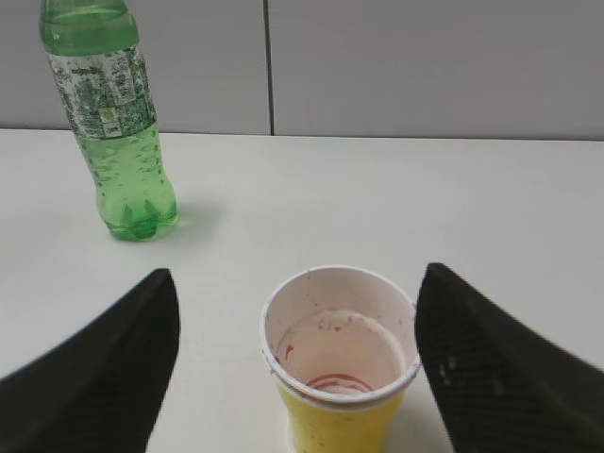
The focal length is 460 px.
Q1. what depth is the surface at (382, 256) at
In centimetres, please. Reply in plain English.
A1. Close to 35.3 centimetres.

Q2. what depth is the surface at (353, 253) at
In centimetres, please. Reply in plain English.
A2. Close to 35.7 centimetres.

Q3. what depth is the surface at (262, 362) at
In centimetres, please. Reply in plain English.
A3. Close to 27.6 centimetres.

Q4. what depth is the surface at (175, 89) at
In centimetres, please. Reply in plain English.
A4. Close to 50.2 centimetres.

Q5. what depth is the surface at (19, 156) at
In centimetres, please. Reply in plain English.
A5. Close to 49.8 centimetres.

Q6. what depth is the surface at (392, 84) at
In centimetres, please. Reply in plain English.
A6. Close to 47.8 centimetres.

